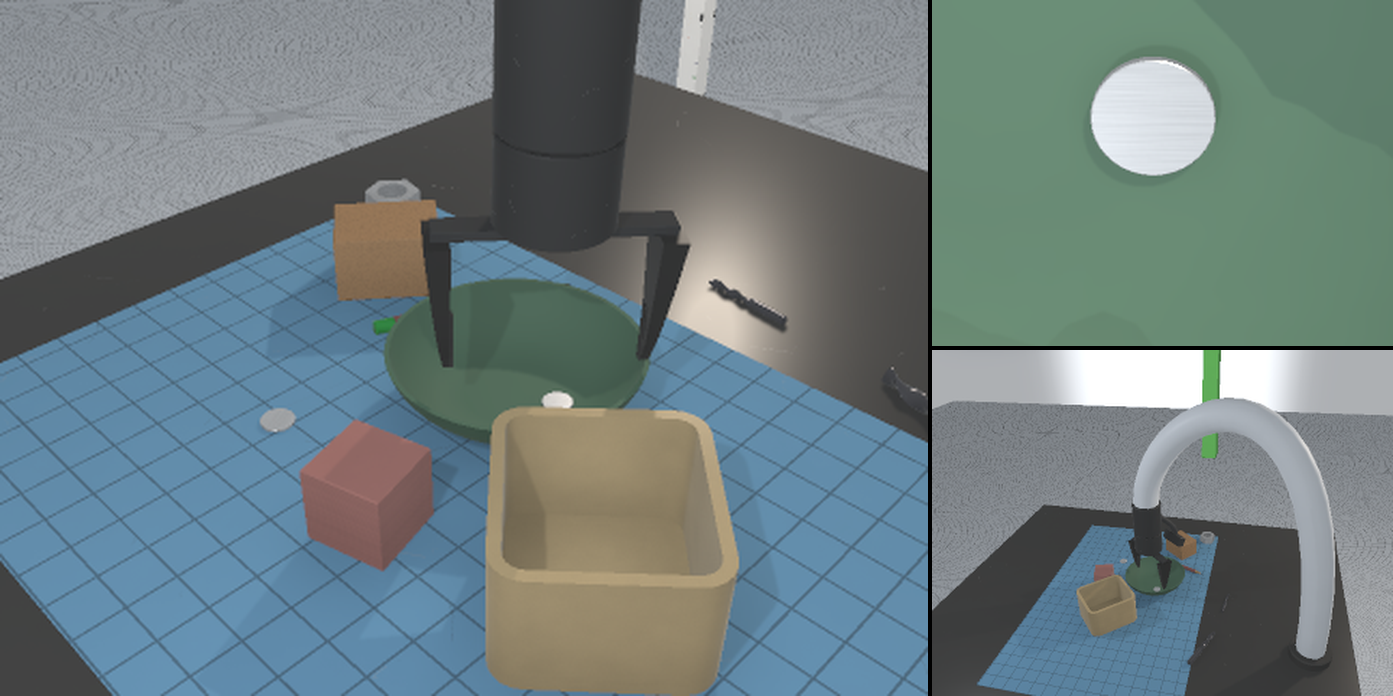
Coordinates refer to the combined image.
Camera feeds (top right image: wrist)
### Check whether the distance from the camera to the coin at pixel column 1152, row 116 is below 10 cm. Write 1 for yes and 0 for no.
0

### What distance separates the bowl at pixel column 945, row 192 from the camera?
14.5 cm

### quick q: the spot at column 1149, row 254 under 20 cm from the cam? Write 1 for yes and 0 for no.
1

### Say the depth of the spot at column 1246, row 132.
14.0 cm

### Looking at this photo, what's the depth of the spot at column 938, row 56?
13.4 cm

